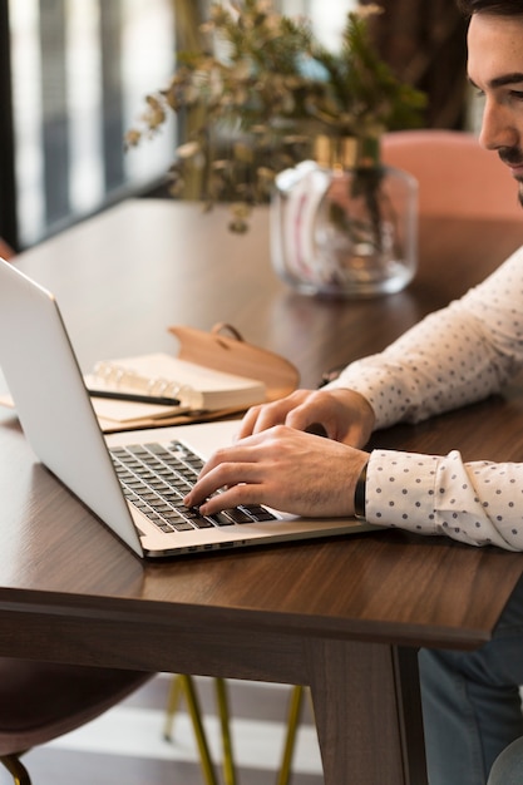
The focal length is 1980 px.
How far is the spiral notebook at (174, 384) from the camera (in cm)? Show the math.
Edges: (95, 366), (262, 401)
True span across the line of sight: about 18.4 cm
Span in the image = sqrt((262 - 95)^2 + (401 - 366)^2) = 171 px
Distance = focal length * true span / span in the image = 1980 * 18.4 / 171 = 213.1 cm
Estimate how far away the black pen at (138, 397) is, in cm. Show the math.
Edges: (88, 393), (180, 402)
True span across the line of sight: about 9.9 cm
Span in the image = sqrt((180 - 88)^2 + (402 - 393)^2) = 92 px
Distance = focal length * true span / span in the image = 1980 * 9.9 / 92 = 213.1 cm
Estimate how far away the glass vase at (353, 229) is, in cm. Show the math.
Edges: (270, 228), (418, 228)
True span across the line of sight: about 20.0 cm
Span in the image = 418 - 270 = 148 px
Distance = focal length * true span / span in the image = 1980 * 20.0 / 148 = 267.6 cm
